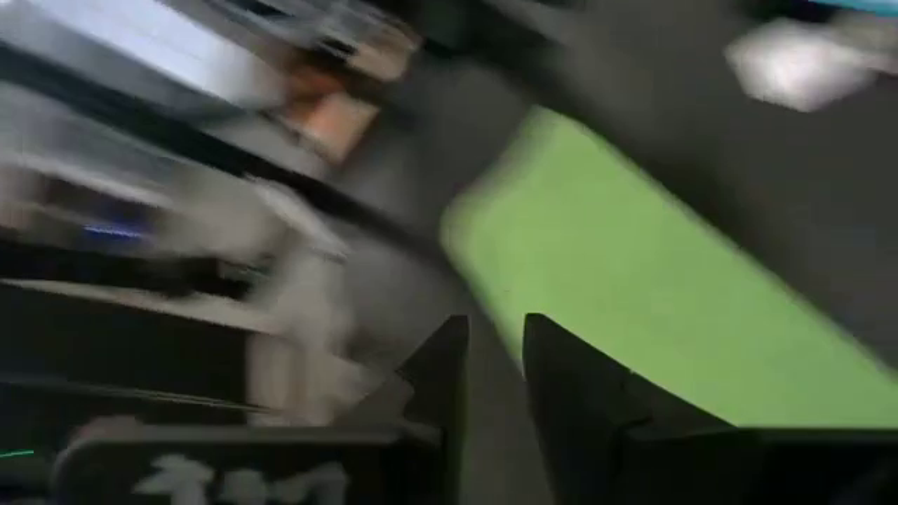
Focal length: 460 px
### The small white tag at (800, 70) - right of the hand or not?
Yep

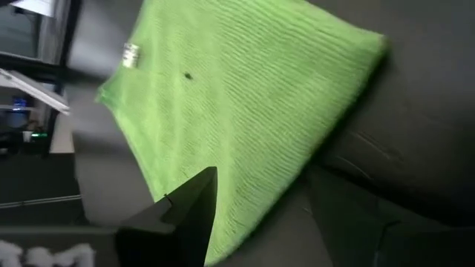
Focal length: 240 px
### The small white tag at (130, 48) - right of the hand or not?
Nope

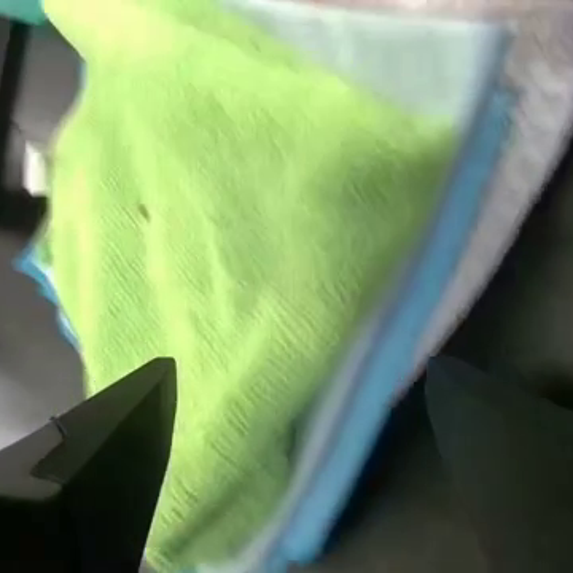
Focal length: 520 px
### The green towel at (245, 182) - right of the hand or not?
Nope

